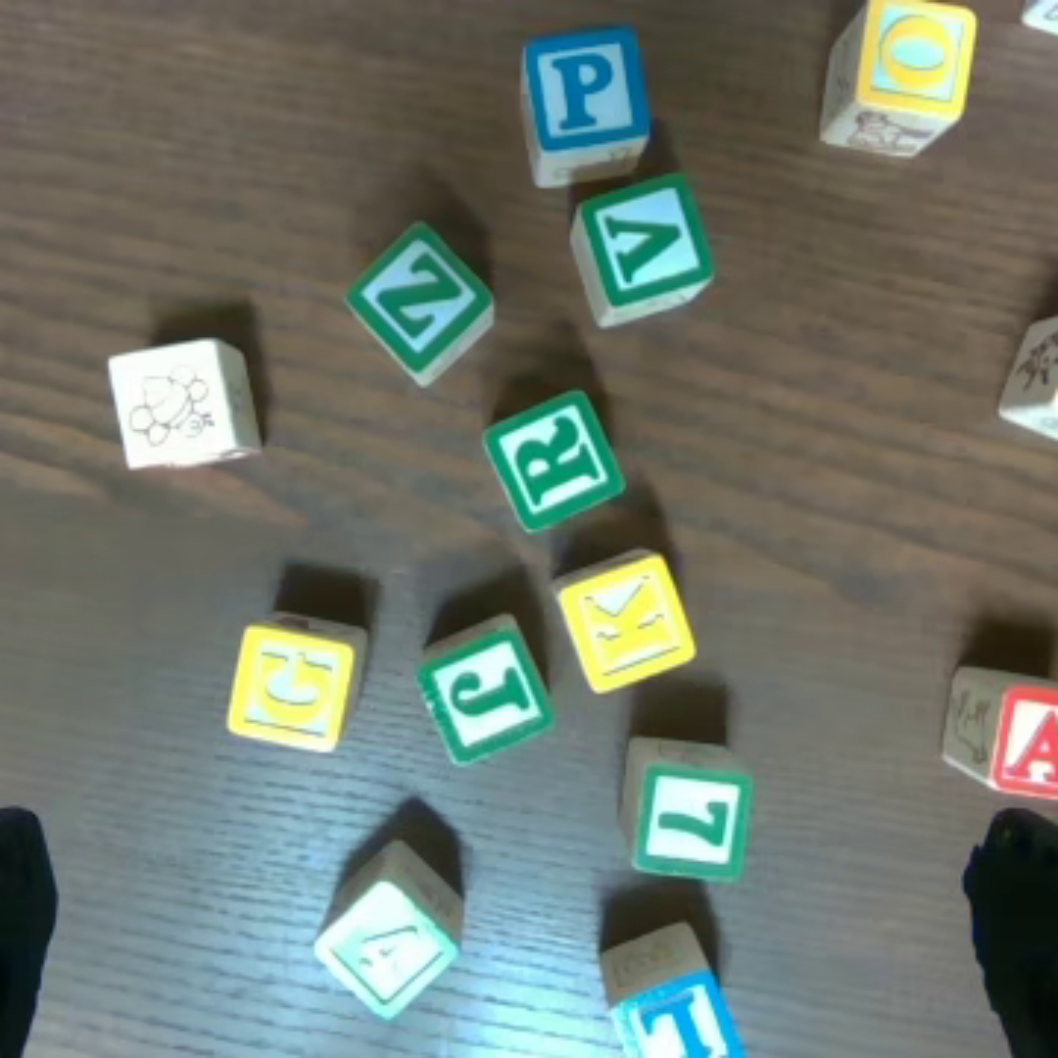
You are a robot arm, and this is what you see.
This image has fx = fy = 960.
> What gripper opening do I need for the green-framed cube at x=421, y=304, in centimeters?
3.3 cm.
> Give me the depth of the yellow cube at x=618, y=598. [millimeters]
256 mm.
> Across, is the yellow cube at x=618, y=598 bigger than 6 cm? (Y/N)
N.
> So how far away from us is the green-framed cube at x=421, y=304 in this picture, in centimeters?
25.2 cm.
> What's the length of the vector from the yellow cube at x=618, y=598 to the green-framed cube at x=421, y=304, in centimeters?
9.4 cm.
